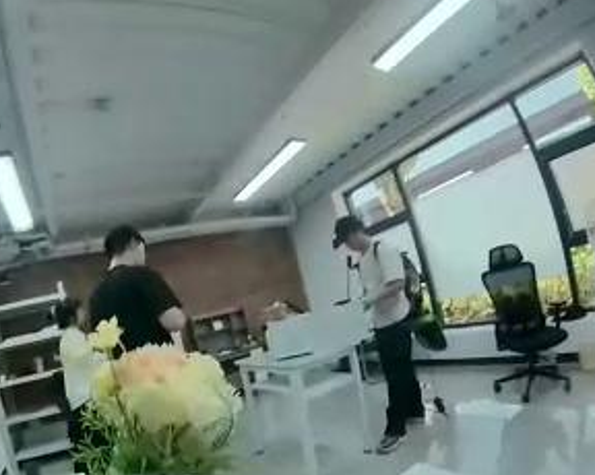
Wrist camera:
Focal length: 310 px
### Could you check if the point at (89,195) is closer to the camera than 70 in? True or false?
False.

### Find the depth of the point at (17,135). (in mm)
About 1717 mm.

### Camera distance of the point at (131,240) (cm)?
About 138.9 cm.

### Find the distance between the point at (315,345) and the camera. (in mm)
About 1927 mm.

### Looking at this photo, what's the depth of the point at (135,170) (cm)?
About 293.8 cm.

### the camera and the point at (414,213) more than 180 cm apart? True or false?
True.

